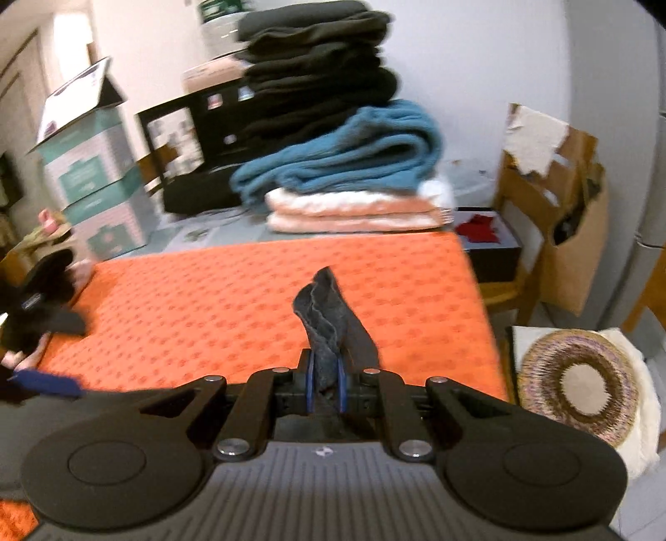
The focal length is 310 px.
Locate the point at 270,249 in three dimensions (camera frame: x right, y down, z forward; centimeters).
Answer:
(-8.5, -5.1, 45.9)

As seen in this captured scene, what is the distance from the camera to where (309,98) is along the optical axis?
0.397 m

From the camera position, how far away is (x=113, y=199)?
19.05 inches

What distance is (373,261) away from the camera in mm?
397

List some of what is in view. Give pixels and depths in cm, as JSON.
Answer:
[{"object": "orange patterned cover", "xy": [233, 300], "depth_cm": 37.7}]

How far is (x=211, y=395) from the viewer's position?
0.245 ft

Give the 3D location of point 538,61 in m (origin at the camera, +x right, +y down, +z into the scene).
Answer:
(0.753, -0.794, 0.690)

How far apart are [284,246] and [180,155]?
573mm

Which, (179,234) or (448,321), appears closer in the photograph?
(448,321)

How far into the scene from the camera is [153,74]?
2.890ft

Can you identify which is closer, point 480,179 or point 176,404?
point 176,404

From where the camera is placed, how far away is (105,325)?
0.377 m

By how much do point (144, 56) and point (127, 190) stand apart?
872 millimetres

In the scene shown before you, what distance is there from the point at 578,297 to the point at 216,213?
895 millimetres

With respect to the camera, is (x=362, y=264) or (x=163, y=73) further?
(x=163, y=73)

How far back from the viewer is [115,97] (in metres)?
0.422

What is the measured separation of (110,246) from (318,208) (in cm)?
46.0

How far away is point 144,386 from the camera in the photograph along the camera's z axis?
28.5 cm
